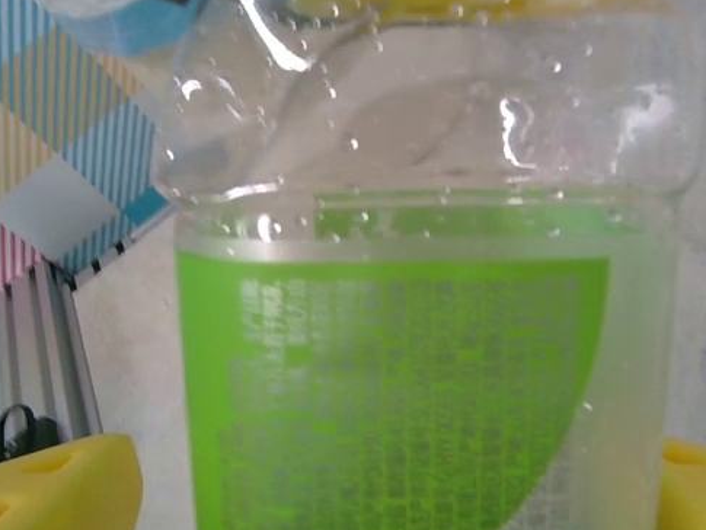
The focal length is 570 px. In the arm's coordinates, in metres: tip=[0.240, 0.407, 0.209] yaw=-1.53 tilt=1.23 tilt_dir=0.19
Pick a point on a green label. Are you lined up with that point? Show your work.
Green label: pixel (383, 406)
Spot straight below the gripper: (361, 460)
Gap right in the image ≈ 0.018 m
Gap up in the image ≈ -0.011 m (measured in the arm's xy plane; from this camera angle, the point appears above the landing spot)
Image right, in the arm's axes = (cos(yaw), sin(yaw)) = (cos(-1.53), sin(-1.53)) = (0.041, -0.999)
Image up, in the arm's axes = (-sin(yaw), cos(yaw)) = (0.999, 0.041)
Move = gap right × image right + gap up × image up = 0.018 × (0.041, -0.999) + (-0.011) × (0.999, 0.041) = (-0.010, -0.018) m
Goal = tip + move = (0.240, 0.407) + (-0.010, -0.018) = (0.230, 0.389) m
Distance to move = √((-0.010)² + (-0.018)²) = 0.021 m
Lined up (within 0.02 m)? 0.021 ≥ 0.02, so no
